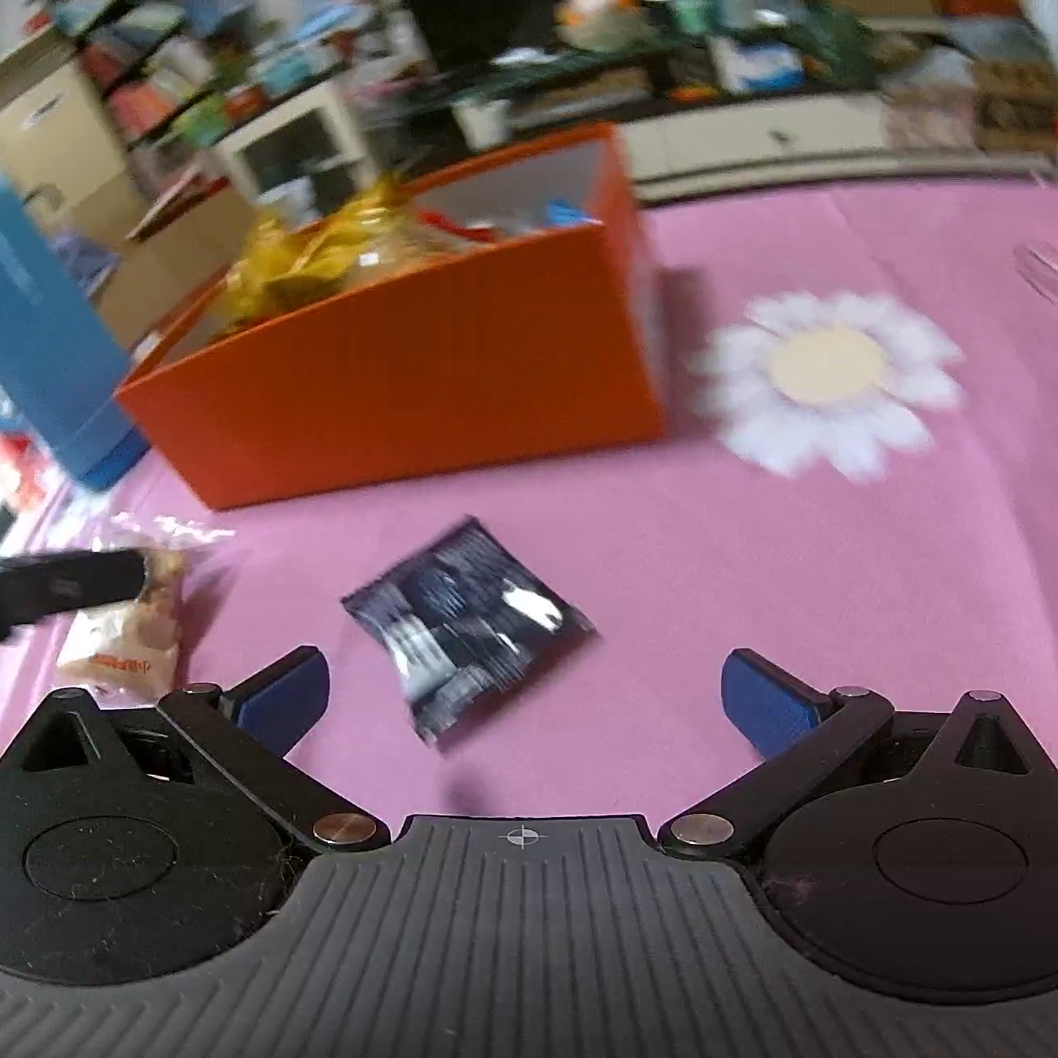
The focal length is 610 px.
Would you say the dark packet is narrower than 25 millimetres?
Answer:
no
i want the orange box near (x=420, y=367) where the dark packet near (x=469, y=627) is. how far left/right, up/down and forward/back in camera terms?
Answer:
24 millimetres to the right; 97 millimetres down; 36 millimetres back
